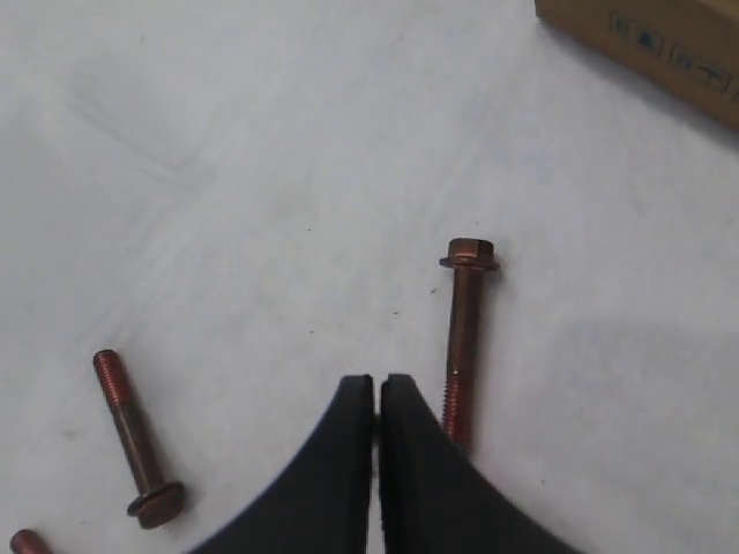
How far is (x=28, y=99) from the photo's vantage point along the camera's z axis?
31.0 cm

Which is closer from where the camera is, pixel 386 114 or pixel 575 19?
pixel 575 19

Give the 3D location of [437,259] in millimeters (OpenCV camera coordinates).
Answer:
(23, 3, 215)

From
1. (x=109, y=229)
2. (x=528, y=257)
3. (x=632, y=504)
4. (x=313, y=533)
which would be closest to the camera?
(x=313, y=533)

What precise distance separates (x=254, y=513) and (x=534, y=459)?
0.458ft

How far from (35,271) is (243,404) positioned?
0.440 feet

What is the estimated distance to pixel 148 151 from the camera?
27.3cm

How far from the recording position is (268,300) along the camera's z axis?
0.767ft

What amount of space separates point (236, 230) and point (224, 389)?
2.65 inches

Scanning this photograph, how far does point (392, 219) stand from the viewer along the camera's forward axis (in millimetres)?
224

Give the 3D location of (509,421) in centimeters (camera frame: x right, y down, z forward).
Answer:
(4.6, 5.8, 19.3)

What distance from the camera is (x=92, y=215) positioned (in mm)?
275

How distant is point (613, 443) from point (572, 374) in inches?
0.95

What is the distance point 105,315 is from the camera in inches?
10.18

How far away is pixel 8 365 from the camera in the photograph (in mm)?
270

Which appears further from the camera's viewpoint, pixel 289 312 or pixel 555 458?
pixel 289 312

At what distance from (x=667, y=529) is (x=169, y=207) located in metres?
0.229

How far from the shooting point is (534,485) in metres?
0.187

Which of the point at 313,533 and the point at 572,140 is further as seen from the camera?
the point at 572,140

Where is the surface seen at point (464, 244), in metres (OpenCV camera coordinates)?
(0.031, -0.003, 0.197)

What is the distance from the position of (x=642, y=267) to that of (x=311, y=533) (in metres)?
0.160

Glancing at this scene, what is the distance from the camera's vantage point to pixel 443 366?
0.205 m

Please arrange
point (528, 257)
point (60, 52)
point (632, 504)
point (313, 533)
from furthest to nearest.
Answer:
point (60, 52), point (528, 257), point (632, 504), point (313, 533)
